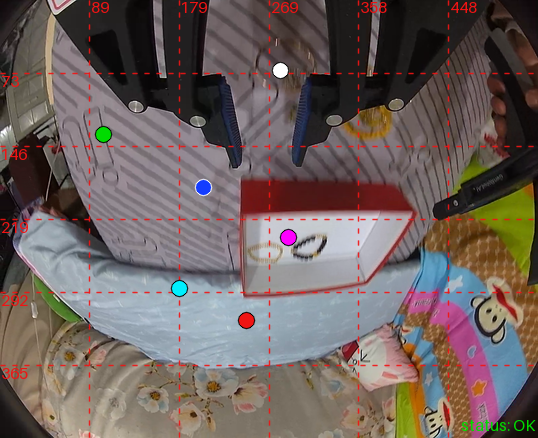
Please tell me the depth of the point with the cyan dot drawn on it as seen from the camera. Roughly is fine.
approx. 35 centimeters
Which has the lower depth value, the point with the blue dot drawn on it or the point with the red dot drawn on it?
the point with the blue dot drawn on it
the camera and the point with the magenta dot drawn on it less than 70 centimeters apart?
yes
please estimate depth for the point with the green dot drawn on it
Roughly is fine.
approx. 18 centimeters
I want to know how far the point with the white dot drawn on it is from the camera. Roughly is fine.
approx. 17 centimeters
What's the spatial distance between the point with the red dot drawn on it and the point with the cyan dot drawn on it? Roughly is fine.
approx. 21 centimeters
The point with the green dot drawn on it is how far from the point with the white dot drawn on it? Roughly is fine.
approx. 21 centimeters
